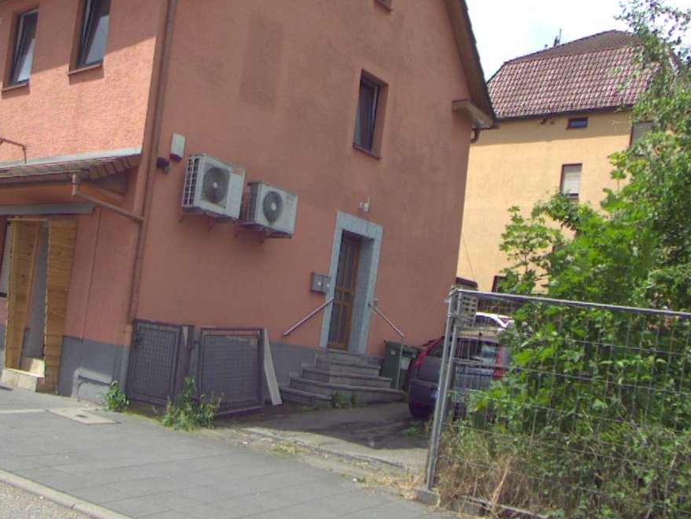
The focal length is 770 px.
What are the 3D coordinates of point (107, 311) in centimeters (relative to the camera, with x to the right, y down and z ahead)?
(-332, 70, 1042)

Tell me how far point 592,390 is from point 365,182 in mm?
8119

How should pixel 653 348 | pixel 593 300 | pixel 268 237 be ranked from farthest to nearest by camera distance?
1. pixel 268 237
2. pixel 653 348
3. pixel 593 300

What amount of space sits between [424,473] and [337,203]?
21.2 ft

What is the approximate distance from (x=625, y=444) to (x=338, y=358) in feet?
25.3

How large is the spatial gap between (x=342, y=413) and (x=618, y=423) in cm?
556

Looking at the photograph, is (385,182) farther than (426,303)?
No

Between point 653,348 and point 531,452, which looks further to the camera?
point 653,348

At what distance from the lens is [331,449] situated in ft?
30.4

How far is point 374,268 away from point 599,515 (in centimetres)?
847

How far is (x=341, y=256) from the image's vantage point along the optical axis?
14116 mm

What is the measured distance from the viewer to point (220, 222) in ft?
37.5

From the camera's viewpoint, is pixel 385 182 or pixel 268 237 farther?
pixel 385 182

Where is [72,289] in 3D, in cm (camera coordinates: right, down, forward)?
(-403, 40, 1100)

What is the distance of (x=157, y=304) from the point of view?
10755 millimetres

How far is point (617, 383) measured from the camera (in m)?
7.03

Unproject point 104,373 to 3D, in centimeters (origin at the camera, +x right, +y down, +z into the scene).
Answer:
(-333, 150, 1026)

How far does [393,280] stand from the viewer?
15350mm

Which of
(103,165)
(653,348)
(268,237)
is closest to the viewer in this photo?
(653,348)

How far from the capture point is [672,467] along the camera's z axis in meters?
6.55

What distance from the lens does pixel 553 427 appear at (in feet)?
23.1

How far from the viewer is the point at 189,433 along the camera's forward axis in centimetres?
912

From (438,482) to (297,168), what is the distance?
23.1 ft
